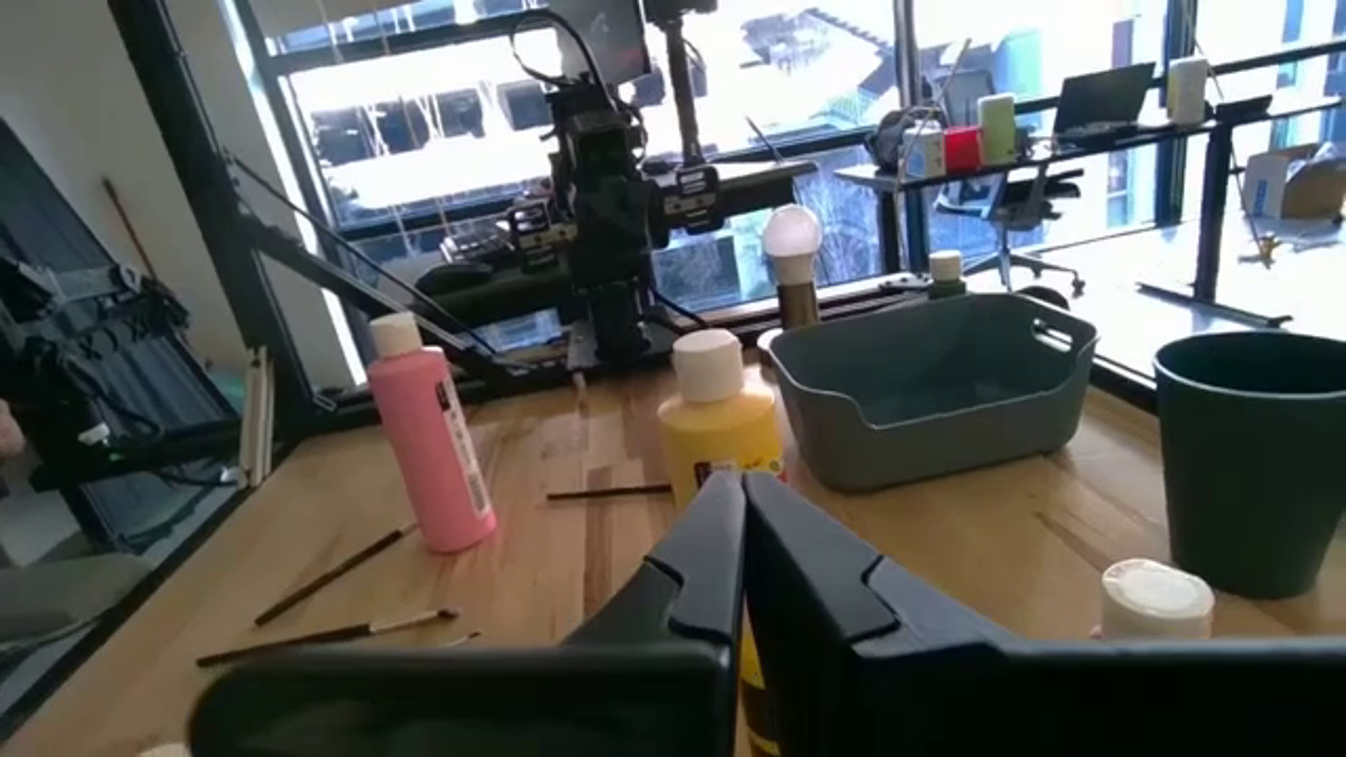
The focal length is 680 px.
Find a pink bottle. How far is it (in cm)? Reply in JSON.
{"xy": [413, 390], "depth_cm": 43.0}
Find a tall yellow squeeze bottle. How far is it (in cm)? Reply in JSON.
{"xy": [718, 421], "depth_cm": 26.8}
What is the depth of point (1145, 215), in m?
3.515
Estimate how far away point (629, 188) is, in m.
0.559
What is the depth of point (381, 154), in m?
3.416
